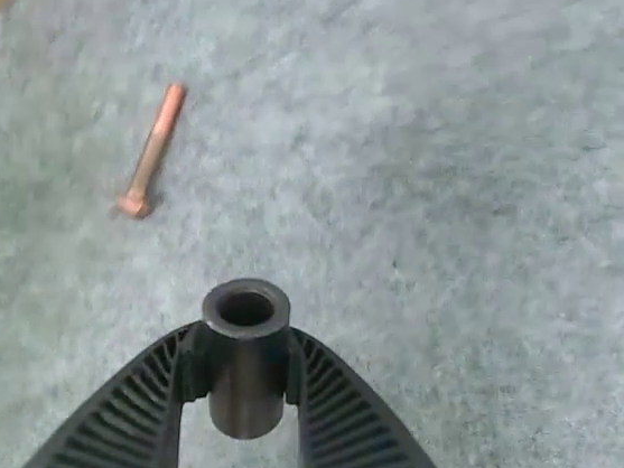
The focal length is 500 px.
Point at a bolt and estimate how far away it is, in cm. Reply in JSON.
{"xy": [151, 168], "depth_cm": 26.8}
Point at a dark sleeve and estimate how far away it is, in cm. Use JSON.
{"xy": [245, 392], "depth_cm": 11.9}
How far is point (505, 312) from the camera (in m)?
0.254
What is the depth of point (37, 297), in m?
0.273
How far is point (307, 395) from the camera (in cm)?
10.5
